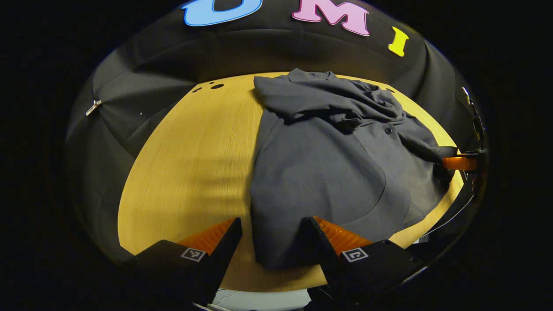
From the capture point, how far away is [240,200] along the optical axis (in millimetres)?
165

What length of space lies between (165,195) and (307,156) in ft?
0.78

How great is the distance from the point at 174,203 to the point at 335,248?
0.21 meters

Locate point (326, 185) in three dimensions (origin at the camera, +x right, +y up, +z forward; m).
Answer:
(0.063, -0.043, 0.167)

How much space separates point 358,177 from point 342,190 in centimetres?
3.6

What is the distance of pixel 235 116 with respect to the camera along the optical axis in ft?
0.96

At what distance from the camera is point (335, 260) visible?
59mm

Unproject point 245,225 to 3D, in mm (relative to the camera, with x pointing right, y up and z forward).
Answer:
(-35, -92, 144)

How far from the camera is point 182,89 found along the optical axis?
487 mm

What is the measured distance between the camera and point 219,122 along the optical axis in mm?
282

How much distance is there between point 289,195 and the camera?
6.30 inches

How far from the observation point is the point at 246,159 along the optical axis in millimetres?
209

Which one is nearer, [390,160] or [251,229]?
[251,229]

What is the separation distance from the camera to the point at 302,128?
0.802 feet

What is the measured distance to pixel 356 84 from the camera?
431 millimetres

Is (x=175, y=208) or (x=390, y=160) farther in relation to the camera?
(x=390, y=160)

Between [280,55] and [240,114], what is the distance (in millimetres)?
411

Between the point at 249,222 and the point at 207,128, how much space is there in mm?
230

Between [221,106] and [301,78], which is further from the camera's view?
[301,78]

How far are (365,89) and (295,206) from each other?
543mm

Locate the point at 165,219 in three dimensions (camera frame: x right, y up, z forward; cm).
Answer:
(-16.3, -10.5, 13.9)

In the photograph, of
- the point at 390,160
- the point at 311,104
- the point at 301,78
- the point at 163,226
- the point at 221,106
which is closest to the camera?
the point at 163,226

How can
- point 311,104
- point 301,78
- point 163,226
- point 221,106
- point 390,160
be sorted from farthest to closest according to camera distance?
point 301,78 → point 221,106 → point 311,104 → point 390,160 → point 163,226
